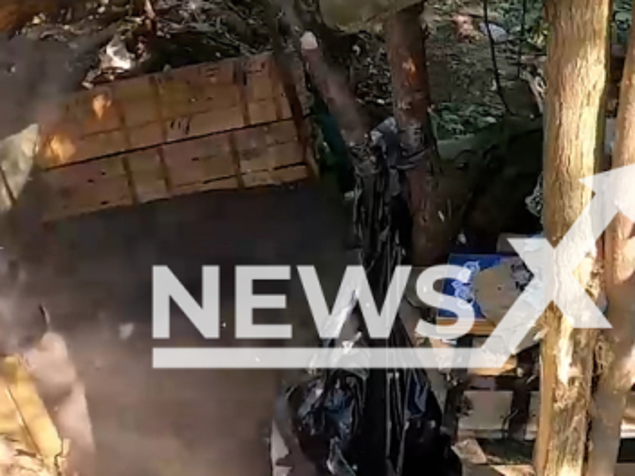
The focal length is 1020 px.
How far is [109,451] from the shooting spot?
159 inches

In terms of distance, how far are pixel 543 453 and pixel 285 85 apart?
7.82 ft

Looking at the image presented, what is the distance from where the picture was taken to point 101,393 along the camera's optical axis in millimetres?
4176

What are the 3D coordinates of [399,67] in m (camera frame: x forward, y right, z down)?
(2.74, 0.22, -0.45)

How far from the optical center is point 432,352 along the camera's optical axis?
2641mm

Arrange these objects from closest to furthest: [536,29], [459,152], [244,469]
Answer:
[459,152] < [244,469] < [536,29]

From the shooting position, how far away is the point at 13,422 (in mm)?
3643

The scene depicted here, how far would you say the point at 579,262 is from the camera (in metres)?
2.01

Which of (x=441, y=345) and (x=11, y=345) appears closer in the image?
(x=441, y=345)

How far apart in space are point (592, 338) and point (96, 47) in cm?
292

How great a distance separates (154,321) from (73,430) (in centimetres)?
67

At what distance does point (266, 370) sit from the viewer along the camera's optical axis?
14.1 ft

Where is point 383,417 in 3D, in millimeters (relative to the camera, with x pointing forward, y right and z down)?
(3402, 221, 605)

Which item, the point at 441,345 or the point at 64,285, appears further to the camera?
the point at 64,285

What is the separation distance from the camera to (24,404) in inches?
144

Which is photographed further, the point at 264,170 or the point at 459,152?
the point at 264,170

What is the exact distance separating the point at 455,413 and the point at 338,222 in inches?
81.0

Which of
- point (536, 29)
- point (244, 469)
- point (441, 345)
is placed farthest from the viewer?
point (536, 29)

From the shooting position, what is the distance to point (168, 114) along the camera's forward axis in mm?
4322

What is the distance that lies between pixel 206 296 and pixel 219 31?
3.88 feet

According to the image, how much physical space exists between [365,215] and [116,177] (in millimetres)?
1362

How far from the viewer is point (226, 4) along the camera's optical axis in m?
4.43

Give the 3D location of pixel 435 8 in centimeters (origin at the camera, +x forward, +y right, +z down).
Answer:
(626, 72, -140)
